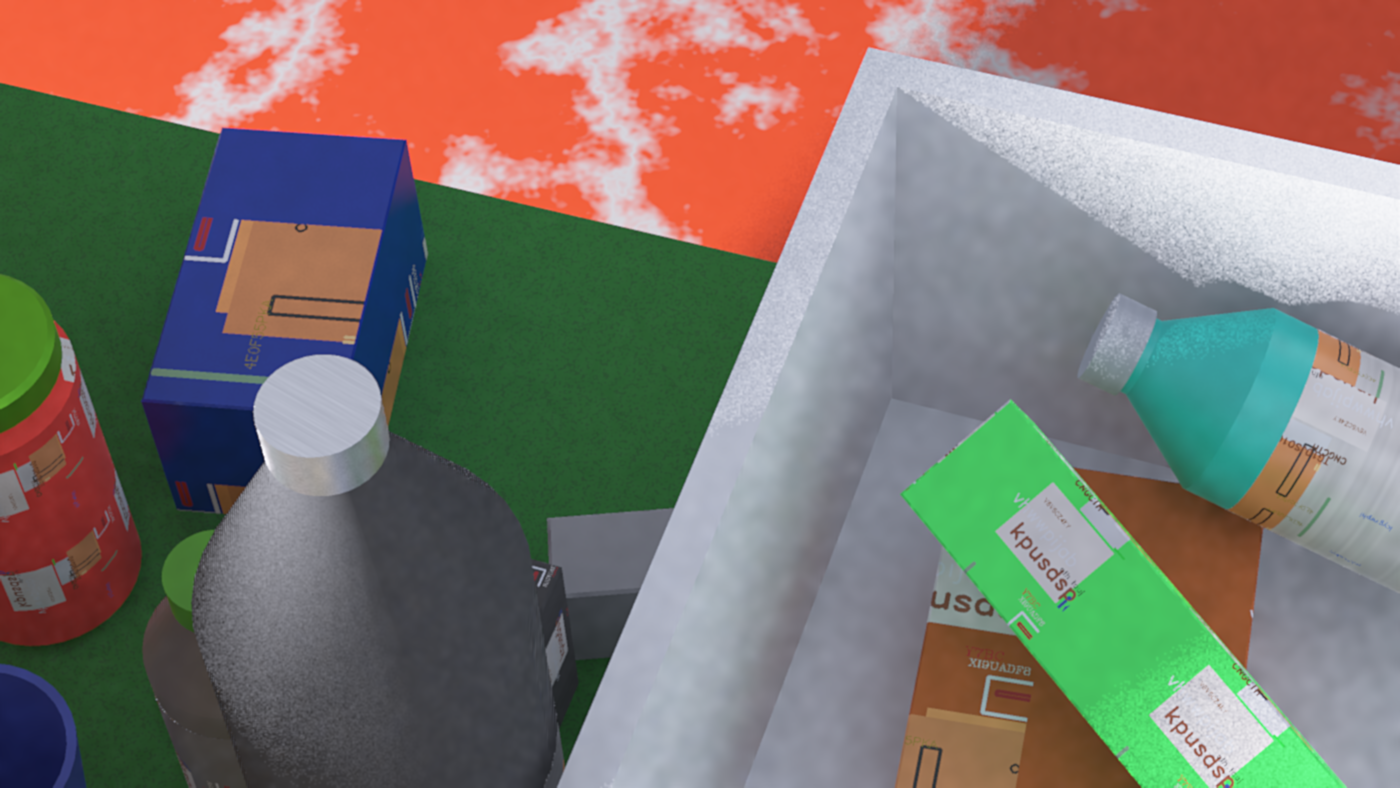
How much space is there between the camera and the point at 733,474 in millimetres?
842

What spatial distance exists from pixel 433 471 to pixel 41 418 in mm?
251

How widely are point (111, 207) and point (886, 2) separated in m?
1.061

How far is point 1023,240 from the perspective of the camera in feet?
3.173

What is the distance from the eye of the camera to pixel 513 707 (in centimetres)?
75.4

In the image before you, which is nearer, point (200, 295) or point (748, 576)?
point (748, 576)

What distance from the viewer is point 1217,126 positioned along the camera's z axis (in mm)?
913

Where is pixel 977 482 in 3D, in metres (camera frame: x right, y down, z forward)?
(0.084, 0.027, 0.883)

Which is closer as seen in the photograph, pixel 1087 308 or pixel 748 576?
pixel 748 576

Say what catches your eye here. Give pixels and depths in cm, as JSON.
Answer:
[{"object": "box", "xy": [280, 293], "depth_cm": 102.1}]

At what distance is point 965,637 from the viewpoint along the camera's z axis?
36.45 inches

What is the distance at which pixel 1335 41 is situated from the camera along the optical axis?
207.0cm

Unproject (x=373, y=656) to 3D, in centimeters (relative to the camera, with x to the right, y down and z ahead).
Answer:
(-8.0, 6.4, 71.4)

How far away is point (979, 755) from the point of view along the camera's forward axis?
35.44 inches

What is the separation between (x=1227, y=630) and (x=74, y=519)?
14.92 inches

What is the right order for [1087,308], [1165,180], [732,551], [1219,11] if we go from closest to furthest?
[732,551] < [1165,180] < [1087,308] < [1219,11]

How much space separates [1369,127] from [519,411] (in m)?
1.106

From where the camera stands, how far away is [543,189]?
201.9cm
